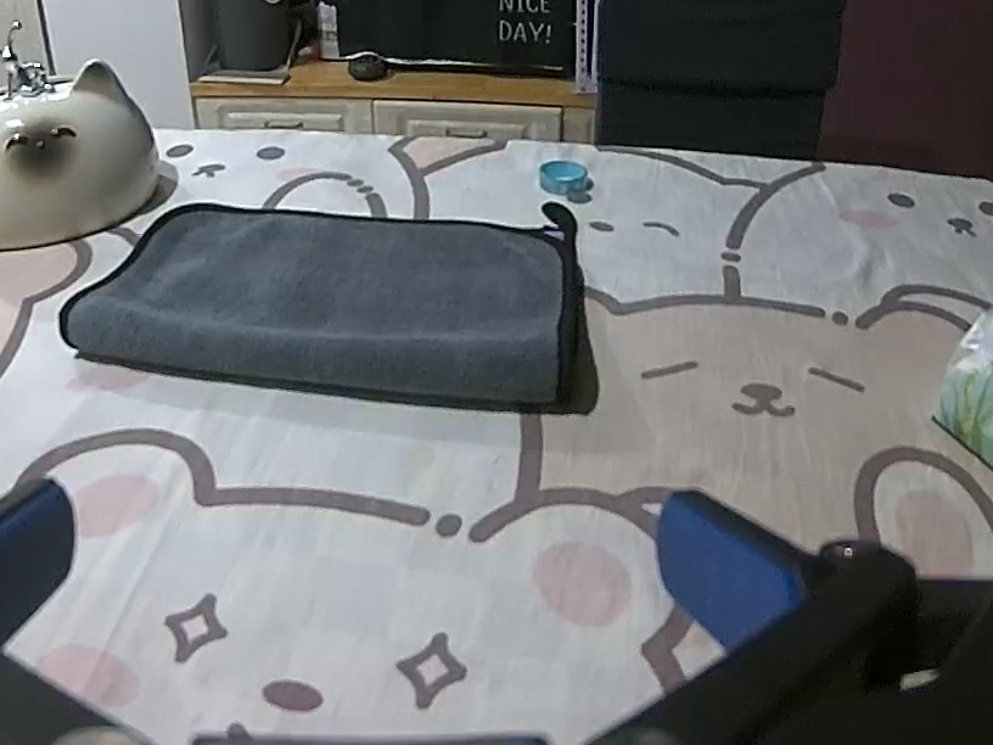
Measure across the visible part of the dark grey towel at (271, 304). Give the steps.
Physical span ≈ 30.6 cm
Edges: (67, 303), (578, 307)
Span in pixels = √((578 − 67)² + (307 − 303)²) = 511 px
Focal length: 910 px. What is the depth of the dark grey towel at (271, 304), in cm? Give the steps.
Distance = focal length × physical span ÷ span in pixels = 910 × 30.6 ÷ 511 = 54.5 cm
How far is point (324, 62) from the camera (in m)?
2.453
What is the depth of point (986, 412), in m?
0.387
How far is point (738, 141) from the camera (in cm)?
131.7
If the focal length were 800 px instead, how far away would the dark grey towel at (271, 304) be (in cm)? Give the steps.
Distance = focal length × physical span ÷ span in pixels = 800 × 30.6 ÷ 511 = 47.9 cm
